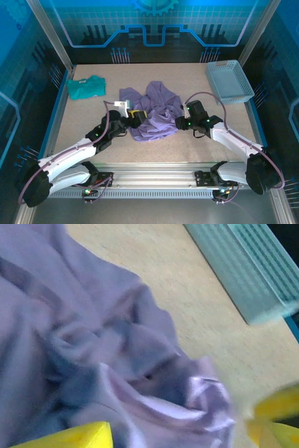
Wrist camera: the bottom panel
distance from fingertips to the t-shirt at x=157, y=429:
145 mm
